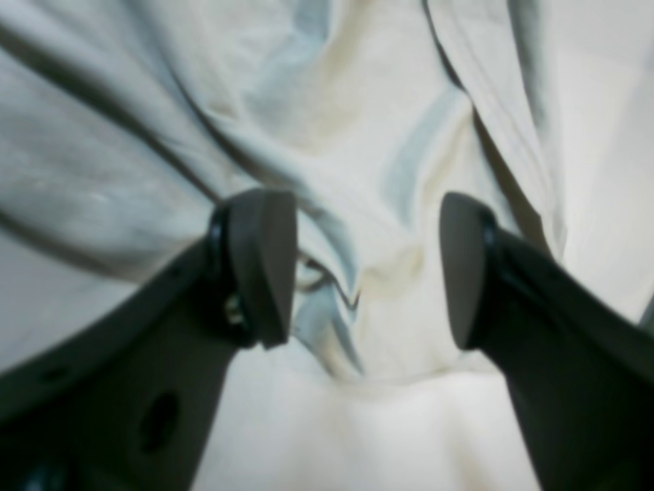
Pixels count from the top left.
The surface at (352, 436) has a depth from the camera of 23.4 centimetres.
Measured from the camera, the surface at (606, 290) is 25.3 centimetres away.
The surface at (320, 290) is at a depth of 21.5 centimetres.
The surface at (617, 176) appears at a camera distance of 24.7 centimetres.
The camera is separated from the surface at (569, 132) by 23.8 centimetres.
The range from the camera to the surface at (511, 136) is 22.3 centimetres.
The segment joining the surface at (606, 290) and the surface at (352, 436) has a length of 20.9 centimetres.
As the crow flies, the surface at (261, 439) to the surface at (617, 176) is 29.7 centimetres.
